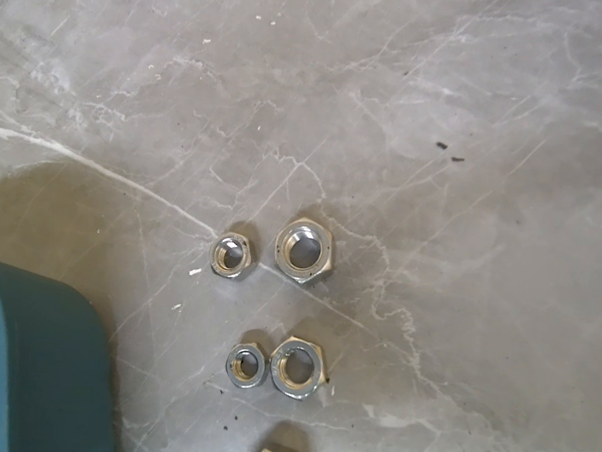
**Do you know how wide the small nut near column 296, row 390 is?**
2.3 centimetres

